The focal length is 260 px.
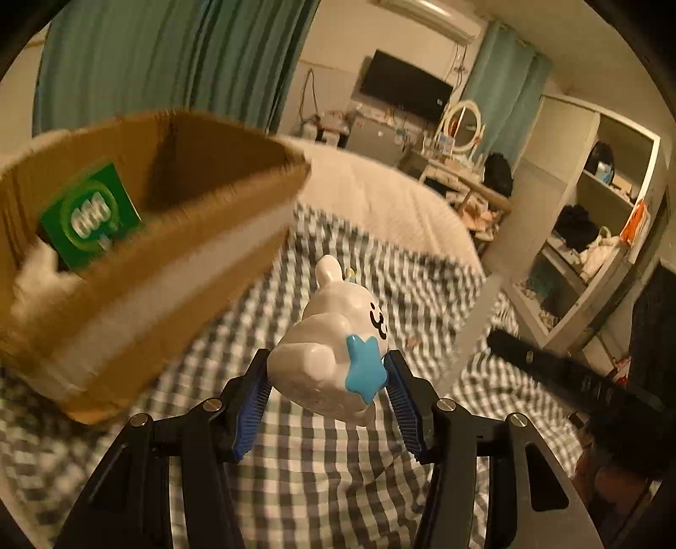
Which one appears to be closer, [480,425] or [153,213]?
[480,425]

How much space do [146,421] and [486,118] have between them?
8.982 feet

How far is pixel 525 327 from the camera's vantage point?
1.69 metres

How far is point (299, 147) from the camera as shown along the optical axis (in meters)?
0.51

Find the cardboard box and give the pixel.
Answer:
[177, 270]

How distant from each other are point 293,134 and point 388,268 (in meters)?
2.00

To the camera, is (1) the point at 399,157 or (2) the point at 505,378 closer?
(2) the point at 505,378

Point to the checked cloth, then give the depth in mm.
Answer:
(338,455), 178 mm

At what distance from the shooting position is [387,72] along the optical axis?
1.49 metres

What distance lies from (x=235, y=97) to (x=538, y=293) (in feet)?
10.54

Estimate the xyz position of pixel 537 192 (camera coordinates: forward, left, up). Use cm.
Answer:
(168.4, -192.8, 89.2)

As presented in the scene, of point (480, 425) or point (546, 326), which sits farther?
point (546, 326)

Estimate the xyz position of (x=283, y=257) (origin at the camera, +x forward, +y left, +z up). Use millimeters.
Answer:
(341, 59, 42)

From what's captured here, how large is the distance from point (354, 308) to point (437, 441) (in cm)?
6.2

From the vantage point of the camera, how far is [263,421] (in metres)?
0.18

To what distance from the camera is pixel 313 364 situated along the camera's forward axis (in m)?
0.09

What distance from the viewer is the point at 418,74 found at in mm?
1489

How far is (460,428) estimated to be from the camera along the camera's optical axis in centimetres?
6.1

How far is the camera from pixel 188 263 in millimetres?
131

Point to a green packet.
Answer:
(91, 215)
